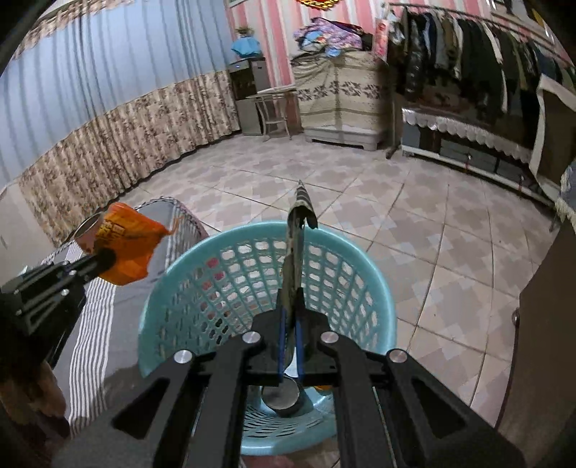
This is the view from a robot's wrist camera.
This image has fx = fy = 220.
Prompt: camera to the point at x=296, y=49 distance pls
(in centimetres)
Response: 180.5 centimetres.

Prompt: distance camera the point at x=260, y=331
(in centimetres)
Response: 8.7 centimetres.

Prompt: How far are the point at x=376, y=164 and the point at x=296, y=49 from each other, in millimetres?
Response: 1661 millimetres.

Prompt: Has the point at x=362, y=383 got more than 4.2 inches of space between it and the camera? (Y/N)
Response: N.

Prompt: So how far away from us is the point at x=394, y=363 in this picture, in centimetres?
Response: 6.1 centimetres.

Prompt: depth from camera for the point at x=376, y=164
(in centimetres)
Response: 148.1 centimetres.

